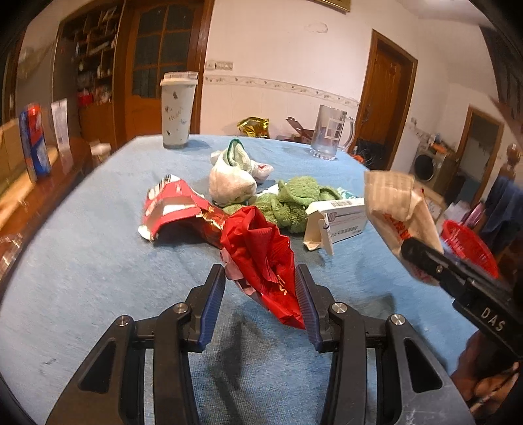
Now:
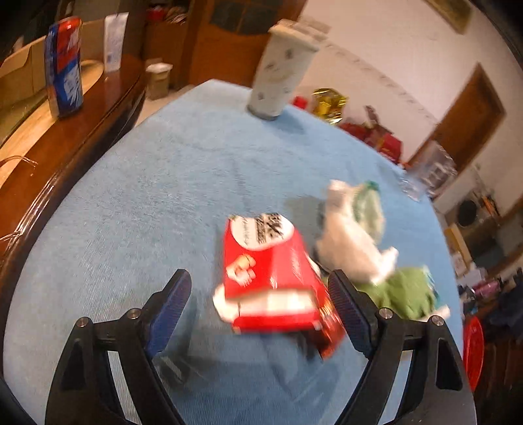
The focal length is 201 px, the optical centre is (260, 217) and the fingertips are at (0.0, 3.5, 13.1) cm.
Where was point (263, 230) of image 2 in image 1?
[162, 185]
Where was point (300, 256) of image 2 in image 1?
[182, 186]
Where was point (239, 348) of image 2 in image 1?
[158, 256]
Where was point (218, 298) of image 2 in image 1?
[142, 230]
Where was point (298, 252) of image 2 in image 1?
[181, 184]
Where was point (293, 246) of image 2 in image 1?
[177, 183]
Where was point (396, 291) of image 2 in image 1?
[280, 193]
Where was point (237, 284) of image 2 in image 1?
[150, 214]
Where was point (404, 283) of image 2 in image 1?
[284, 184]
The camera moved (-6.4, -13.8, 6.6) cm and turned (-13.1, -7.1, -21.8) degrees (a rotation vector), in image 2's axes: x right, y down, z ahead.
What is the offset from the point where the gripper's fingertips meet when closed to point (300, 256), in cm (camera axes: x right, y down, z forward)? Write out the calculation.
In image 1: (182, 186)
Lens distortion: small
With the camera's turn undone = (182, 186) rotated by (13.1, 7.1, 21.8) degrees = (231, 115)
Parallax in y = 115 - 256 = -141 px
Pixels from centre = 115 - 217 = -102 px
Depth = (focal length * move down - pixels from centre * move ahead) / parallax = (201 * (-13.8) - (-102) * 6.6) / (-141) = (-2773.8 - (-673.2)) / (-141) = -2100.6 / (-141) = 14.9 cm
Right of the camera ≈ 3.1 cm
Down from the camera ≈ 3.0 cm
Offset = (right, down, depth) - fingertips = (3.1, 3.0, 14.9) - (0.0, 3.5, 13.1) = (3.1, -0.5, 1.8) cm
Between the fingers? no
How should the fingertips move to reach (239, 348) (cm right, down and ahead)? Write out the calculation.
In image 1: (158, 256)
Lens distortion: too large to triangulate
Depth by eye ≈ 12.8 cm
Right of the camera ≈ -1.6 cm
Down from the camera ≈ 9.9 cm
Offset = (right, down, depth) - fingertips = (-1.6, 9.9, 12.8) - (0.0, 3.5, 13.1) = (-1.6, 6.4, -0.3) cm
Between the fingers? no
